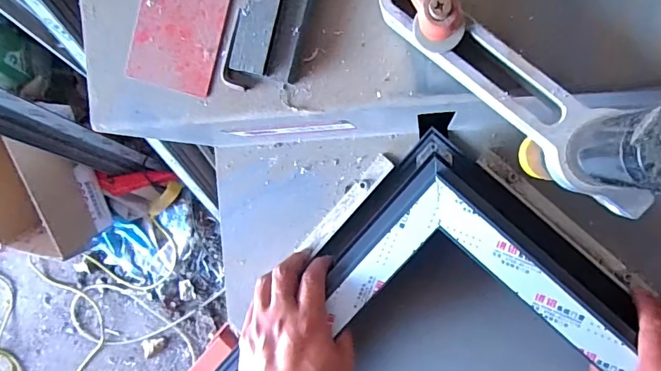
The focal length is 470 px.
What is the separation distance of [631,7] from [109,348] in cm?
161.5

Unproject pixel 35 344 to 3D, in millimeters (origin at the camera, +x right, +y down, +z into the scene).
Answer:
(-947, 514, 1519)

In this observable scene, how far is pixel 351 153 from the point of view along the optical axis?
1.701 ft

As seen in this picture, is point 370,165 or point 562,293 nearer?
point 562,293

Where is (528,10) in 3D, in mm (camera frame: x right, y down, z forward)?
(124, -109, 291)

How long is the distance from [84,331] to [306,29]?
1.482m

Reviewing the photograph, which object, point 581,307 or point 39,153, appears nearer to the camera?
point 581,307

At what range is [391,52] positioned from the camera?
306 millimetres

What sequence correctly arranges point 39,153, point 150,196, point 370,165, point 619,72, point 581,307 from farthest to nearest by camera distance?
point 150,196
point 39,153
point 370,165
point 581,307
point 619,72

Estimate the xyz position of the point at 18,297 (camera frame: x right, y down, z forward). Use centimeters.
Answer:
(-100.3, 36.3, 152.9)

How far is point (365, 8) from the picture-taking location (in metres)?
0.308

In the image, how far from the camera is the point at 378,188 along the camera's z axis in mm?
495

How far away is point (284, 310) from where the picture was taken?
44.6 cm

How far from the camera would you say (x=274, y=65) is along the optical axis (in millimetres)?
313

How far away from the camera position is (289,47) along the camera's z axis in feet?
1.017

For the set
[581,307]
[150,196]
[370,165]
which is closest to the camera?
[581,307]

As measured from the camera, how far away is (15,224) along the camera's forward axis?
4.345ft

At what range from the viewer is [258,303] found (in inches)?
18.33

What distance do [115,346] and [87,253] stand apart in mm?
313

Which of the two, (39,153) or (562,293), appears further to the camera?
(39,153)

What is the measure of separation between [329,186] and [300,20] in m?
0.242

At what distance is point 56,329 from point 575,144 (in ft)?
5.541

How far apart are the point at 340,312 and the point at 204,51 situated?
0.273m
